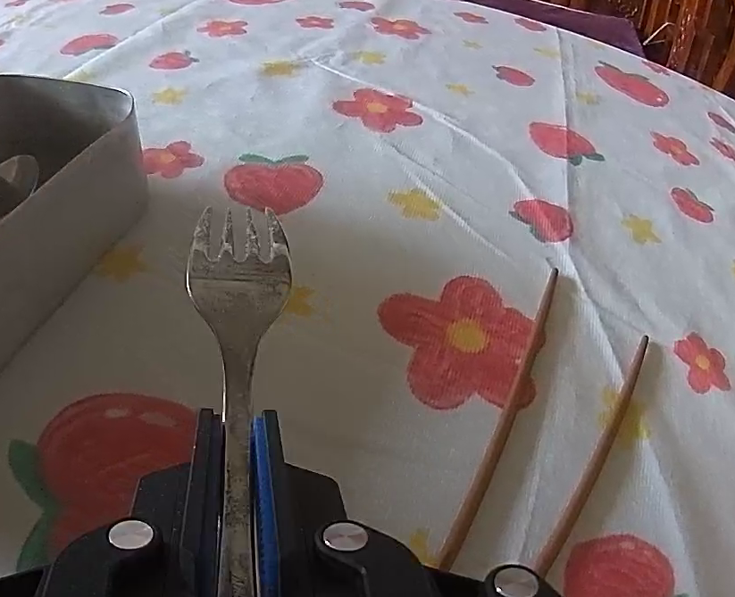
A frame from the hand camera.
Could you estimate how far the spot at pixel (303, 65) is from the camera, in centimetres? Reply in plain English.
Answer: The spot at pixel (303, 65) appears at a camera distance of 37.5 centimetres.
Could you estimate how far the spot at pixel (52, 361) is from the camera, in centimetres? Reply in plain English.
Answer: The spot at pixel (52, 361) appears at a camera distance of 18.1 centimetres.
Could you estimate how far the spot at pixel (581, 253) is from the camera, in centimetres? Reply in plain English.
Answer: The spot at pixel (581, 253) appears at a camera distance of 26.5 centimetres.
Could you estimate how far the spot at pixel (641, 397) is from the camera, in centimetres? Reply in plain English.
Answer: The spot at pixel (641, 397) appears at a camera distance of 20.9 centimetres.
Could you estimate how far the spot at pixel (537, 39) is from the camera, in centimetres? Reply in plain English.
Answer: The spot at pixel (537, 39) appears at a camera distance of 49.2 centimetres.
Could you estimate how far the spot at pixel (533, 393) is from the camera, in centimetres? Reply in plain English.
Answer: The spot at pixel (533, 393) appears at a camera distance of 20.4 centimetres.
